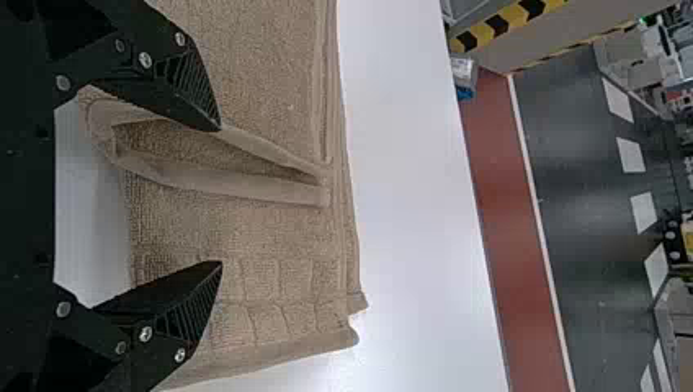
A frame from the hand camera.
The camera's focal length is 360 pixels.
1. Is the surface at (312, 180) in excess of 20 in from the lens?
No.
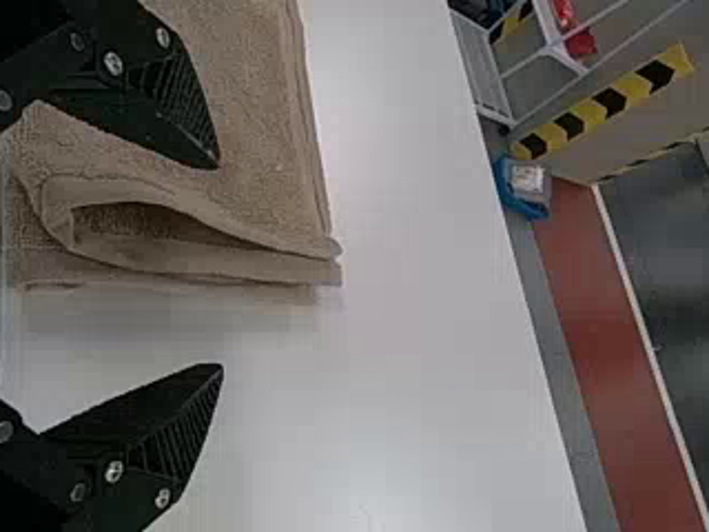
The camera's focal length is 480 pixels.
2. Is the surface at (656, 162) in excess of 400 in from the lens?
No.
